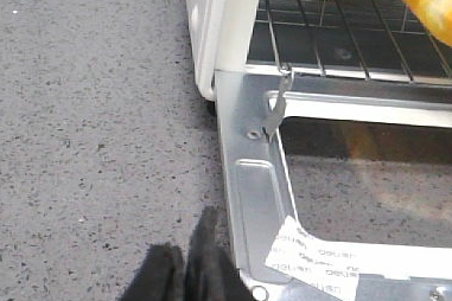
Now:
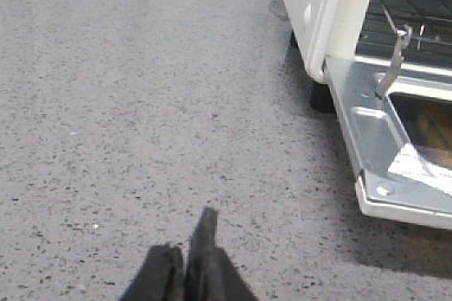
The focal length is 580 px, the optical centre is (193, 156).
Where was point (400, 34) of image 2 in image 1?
[284, 74]
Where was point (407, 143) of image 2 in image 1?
[288, 215]
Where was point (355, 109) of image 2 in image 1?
[240, 162]
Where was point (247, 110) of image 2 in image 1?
[138, 131]
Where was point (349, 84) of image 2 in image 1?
[236, 120]
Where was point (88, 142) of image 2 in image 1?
out of view
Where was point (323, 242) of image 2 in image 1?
out of view
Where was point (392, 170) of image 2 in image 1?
[269, 262]
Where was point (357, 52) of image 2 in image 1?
[249, 60]
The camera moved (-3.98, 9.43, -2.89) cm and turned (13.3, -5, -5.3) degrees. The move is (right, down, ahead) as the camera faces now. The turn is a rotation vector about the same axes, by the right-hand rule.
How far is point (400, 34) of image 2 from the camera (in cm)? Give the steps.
Same point in image 1: (284, 74)
Lens distortion: small
Without the rotation = (284, 74) rotated by (-13.3, 5, 5.3) degrees = (337, 220)
Disparity in y = 220 - 34 = 186 px
Pixels from centre = 220 - 156 = 64 px
Depth = (focal length * move down - pixels from centre * move ahead) / disparity = (580 * 9.43 - 64 * (-2.89)) / 186 = (5469.4 - (-184.96)) / 186 = 5654.36 / 186 = 30.4 cm
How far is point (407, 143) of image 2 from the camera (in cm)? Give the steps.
Same point in image 1: (288, 215)
Lens distortion: small
Without the rotation = (288, 215) rotated by (-13.3, 5, 5.3) degrees = (335, 371)
Disparity in y = 371 - 143 = 228 px
Pixels from centre = 371 - 156 = 215 px
Depth = (focal length * move down - pixels from centre * move ahead) / disparity = (580 * 9.43 - 215 * (-2.89)) / 228 = (5469.4 - (-621.35)) / 228 = 6090.75 / 228 = 26.7 cm
